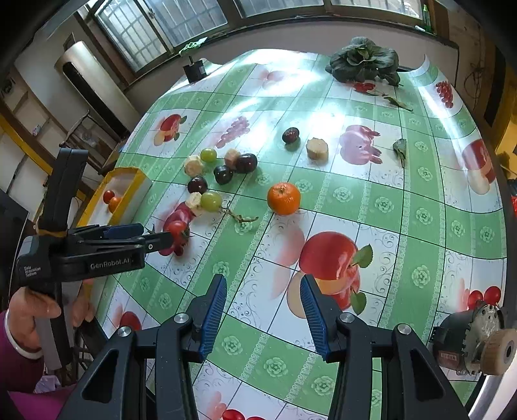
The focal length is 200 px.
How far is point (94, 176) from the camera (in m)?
1.54
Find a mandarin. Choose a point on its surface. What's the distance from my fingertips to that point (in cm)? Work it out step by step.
Where the fingertips would meet: at (261, 284), depth ~ 12.9 cm
Mandarin: at (283, 198), depth ~ 20.0 cm
Ahead = object depth - fingertip depth = 20.0 - 12.9 = 7.1 cm
Right of the fingertips ~ 2.3 cm
Down from the fingertips ~ -6.8 cm
Total distance = sqrt(ahead**2 + right**2 + down**2) = sqrt(7.1**2 + 2.3**2 + (-6.8)**2) = 10.1 cm
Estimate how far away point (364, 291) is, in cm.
16.1
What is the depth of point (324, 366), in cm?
14.2
